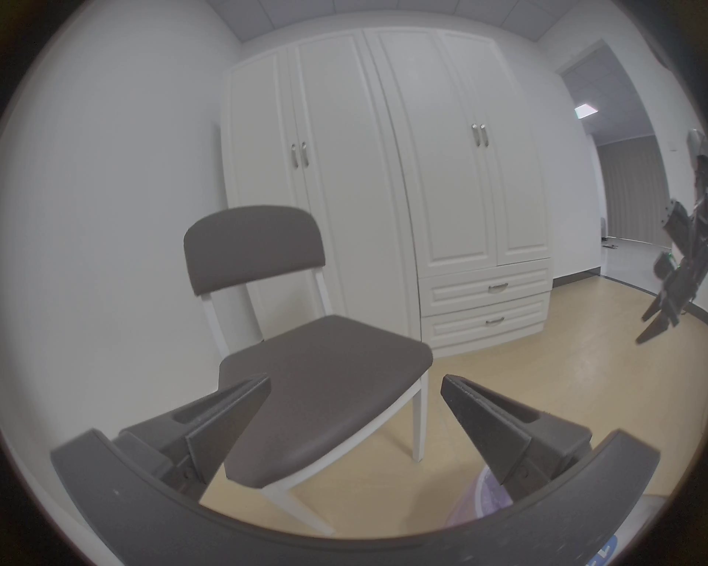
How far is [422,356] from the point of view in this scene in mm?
321

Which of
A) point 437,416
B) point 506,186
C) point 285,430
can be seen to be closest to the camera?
point 285,430

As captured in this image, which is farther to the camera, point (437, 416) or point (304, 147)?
point (304, 147)

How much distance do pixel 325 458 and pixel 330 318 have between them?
376mm

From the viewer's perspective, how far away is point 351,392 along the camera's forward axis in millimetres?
267

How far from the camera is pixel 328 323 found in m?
0.53

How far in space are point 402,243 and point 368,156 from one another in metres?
0.39

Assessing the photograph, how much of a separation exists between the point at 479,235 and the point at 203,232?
98.8 cm

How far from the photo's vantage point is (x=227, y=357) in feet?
1.36

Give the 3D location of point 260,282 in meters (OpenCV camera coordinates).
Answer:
(-0.435, -0.007, 0.845)

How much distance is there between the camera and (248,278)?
0.46 meters

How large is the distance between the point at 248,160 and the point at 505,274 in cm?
129.8

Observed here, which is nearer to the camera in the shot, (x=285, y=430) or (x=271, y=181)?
(x=285, y=430)

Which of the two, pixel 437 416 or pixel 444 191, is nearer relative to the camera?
pixel 437 416

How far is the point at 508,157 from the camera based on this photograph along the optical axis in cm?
62.6

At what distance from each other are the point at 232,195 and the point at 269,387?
960 mm

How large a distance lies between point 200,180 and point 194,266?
32.43 inches

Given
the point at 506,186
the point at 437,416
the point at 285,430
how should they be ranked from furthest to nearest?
the point at 506,186 → the point at 437,416 → the point at 285,430

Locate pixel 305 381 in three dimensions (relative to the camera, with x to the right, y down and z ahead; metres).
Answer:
(-0.083, 0.169, 0.302)

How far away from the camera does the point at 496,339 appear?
861 mm

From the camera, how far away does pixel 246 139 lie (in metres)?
0.68

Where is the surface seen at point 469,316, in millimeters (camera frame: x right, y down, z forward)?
(559, 158, 828)

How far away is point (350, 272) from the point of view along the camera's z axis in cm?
81.2
